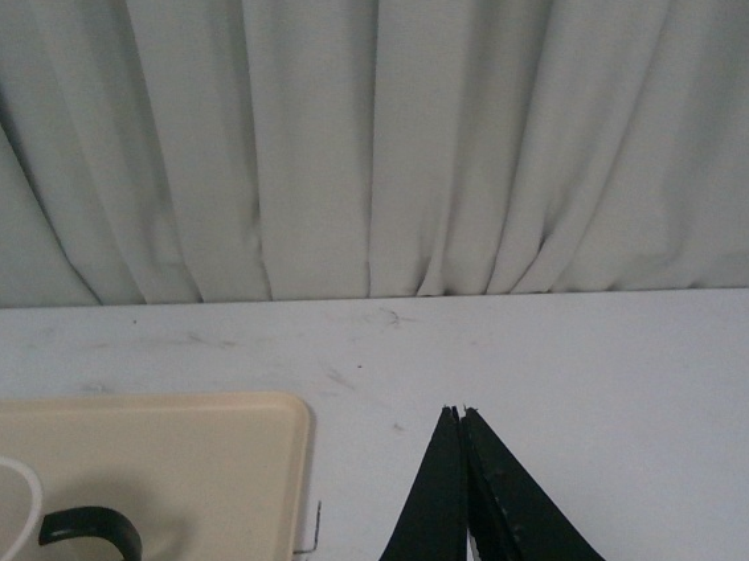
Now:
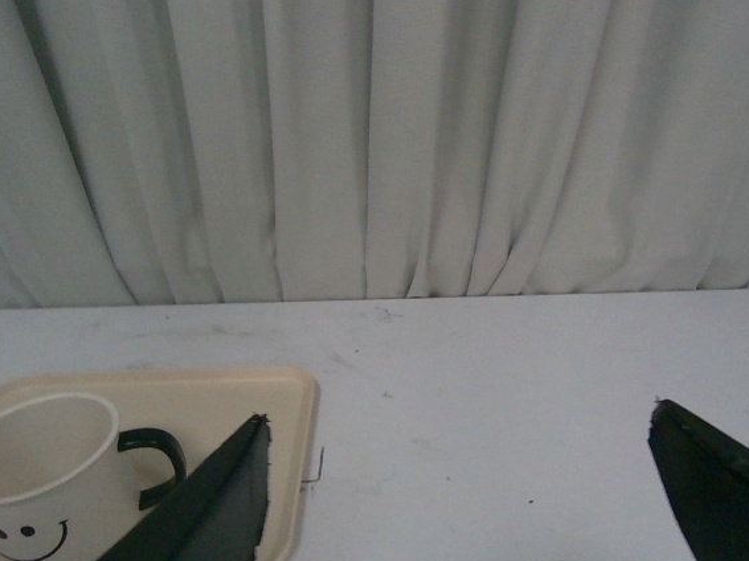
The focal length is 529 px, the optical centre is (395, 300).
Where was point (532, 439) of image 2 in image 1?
[578, 490]
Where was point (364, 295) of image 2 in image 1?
[367, 293]
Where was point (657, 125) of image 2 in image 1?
[734, 91]
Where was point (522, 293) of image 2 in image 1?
[551, 290]
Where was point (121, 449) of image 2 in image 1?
[44, 542]
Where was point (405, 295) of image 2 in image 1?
[415, 293]
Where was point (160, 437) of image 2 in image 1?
[101, 519]
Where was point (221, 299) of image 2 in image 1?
[199, 298]
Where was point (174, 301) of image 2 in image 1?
[142, 299]
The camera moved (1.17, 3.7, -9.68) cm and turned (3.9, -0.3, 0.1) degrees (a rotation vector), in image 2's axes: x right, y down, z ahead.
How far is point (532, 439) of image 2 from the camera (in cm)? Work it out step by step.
Same point in image 1: (578, 490)
Lens distortion: small
Without the rotation = (578, 490) rotated by (-3.9, 0.3, -0.1) degrees = (587, 532)
Disparity in y = 532 - 439 = 93 px
Pixels from centre = 532 - 300 = 232 px
Depth = (focal length × move down - pixels from centre × move ahead) / disparity = (529 × 3.7 - 232 × (-9.68)) / 93 = (1957.3 - (-2245.76)) / 93 = 4203.06 / 93 = 45.2 cm
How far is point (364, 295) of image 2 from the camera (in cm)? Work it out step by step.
Same point in image 1: (367, 293)
Lens distortion: small
Without the rotation = (367, 293) rotated by (-3.9, 0.3, -0.1) degrees = (370, 329)
Disparity in y = 329 - 295 = 34 px
Pixels from centre = 329 - 300 = 29 px
Depth = (focal length × move down - pixels from centre × move ahead) / disparity = (529 × 3.7 - 29 × (-9.68)) / 34 = (1957.3 - (-280.72)) / 34 = 2238.02 / 34 = 65.8 cm
